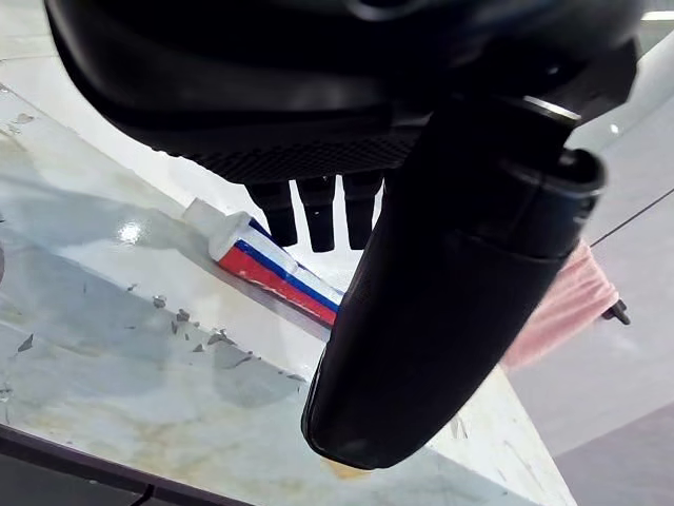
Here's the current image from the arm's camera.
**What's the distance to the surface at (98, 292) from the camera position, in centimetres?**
about 14.5 centimetres

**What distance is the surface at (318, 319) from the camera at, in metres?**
about 0.222 metres

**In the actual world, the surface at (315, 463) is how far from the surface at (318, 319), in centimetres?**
about 10.9 centimetres

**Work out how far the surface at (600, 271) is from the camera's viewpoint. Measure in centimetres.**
about 82.6 centimetres

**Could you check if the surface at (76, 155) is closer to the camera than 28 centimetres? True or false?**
true

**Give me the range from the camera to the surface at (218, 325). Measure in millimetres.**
about 169 millimetres

